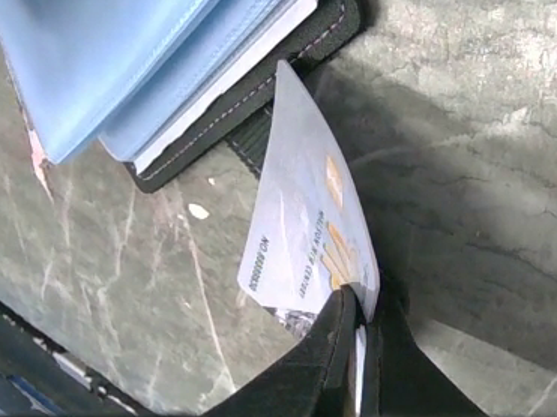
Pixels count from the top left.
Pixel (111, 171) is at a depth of 22 cm.
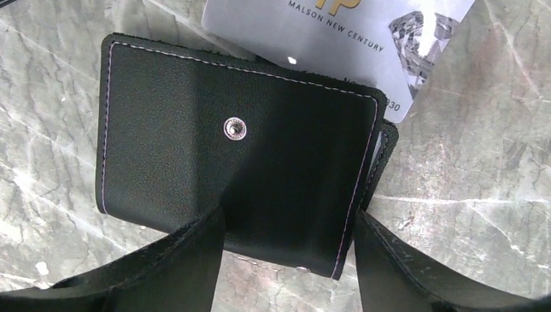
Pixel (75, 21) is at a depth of 15 cm.
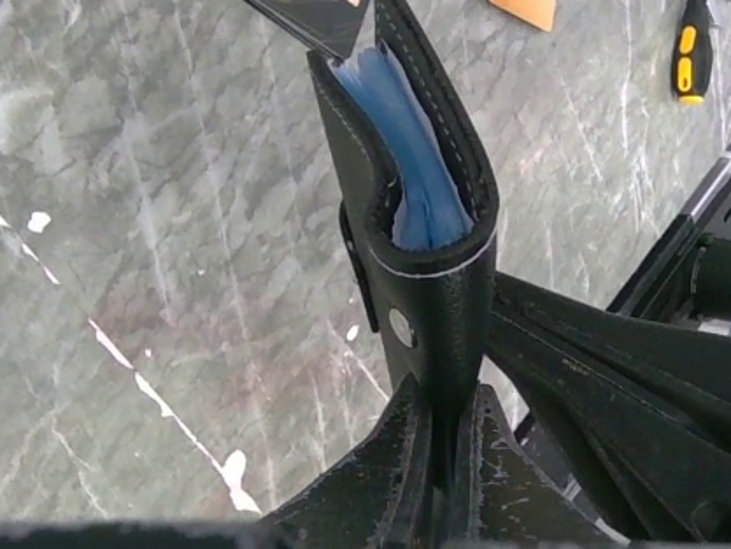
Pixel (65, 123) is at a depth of 27 cm.
